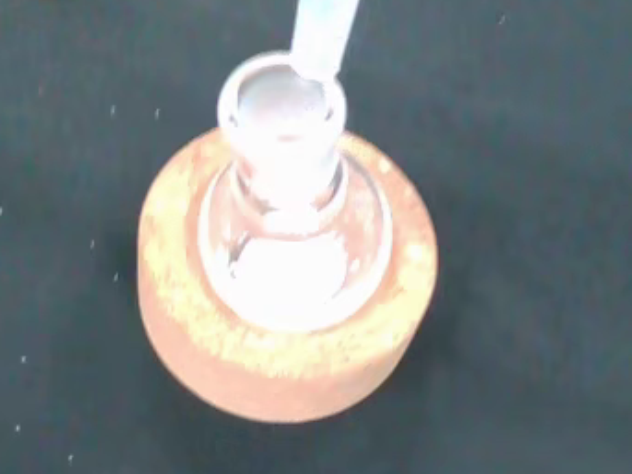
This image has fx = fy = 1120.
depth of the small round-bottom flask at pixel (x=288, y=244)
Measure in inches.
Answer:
Approximately 11.0 inches
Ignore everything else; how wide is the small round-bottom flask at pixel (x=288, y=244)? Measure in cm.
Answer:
Approximately 7.8 centimeters
